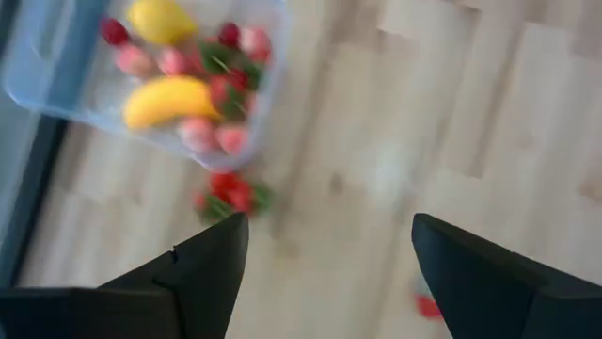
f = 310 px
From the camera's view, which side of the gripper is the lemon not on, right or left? right
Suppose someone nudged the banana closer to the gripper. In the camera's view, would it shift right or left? right
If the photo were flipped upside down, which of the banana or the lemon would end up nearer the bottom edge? the lemon
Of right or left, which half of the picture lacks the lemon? right
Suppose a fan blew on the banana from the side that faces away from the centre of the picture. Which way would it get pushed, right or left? right
